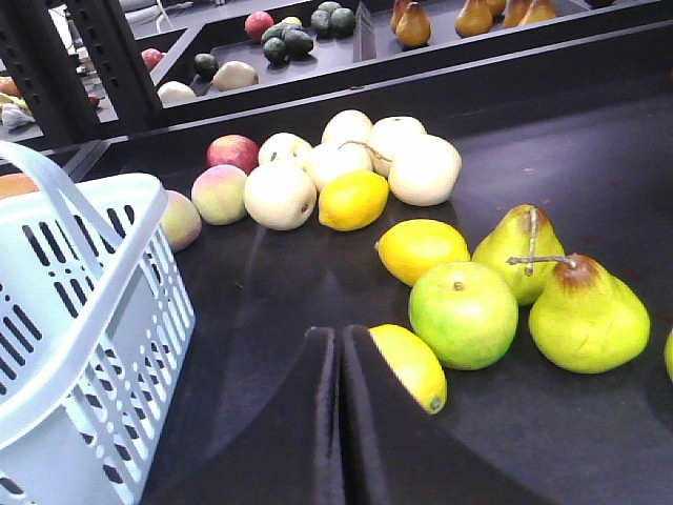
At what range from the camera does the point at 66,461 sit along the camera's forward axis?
0.292 m

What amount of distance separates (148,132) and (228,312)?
440 mm

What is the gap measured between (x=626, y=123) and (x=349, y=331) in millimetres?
696

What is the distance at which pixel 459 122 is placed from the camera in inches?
30.87

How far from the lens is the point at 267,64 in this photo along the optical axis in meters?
1.271

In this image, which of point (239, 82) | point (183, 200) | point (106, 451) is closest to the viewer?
point (106, 451)

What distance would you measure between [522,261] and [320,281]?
22.2cm

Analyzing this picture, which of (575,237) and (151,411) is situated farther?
(575,237)

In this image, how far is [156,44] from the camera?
152.6cm

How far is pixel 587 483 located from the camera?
12.51 inches

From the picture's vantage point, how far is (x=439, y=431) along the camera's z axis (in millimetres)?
77

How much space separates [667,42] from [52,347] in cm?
88.5

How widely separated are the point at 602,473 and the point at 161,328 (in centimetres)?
33.1

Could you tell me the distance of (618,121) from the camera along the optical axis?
26.81 inches

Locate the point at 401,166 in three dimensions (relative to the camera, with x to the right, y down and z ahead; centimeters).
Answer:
(7.5, -7.9, 58.3)

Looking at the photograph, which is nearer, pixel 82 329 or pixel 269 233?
pixel 82 329

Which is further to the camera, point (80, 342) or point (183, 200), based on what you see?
point (183, 200)

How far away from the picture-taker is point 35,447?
0.272 metres

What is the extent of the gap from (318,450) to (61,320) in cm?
53.8

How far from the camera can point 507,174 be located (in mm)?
634

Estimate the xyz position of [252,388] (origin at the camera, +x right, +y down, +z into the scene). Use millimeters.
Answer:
(-68, 127, 437)

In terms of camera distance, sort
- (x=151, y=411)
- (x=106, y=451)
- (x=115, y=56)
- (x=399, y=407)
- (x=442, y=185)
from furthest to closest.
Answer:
(x=115, y=56) → (x=442, y=185) → (x=151, y=411) → (x=106, y=451) → (x=399, y=407)

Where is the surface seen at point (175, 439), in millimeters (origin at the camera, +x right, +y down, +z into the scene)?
(-124, 158, 410)
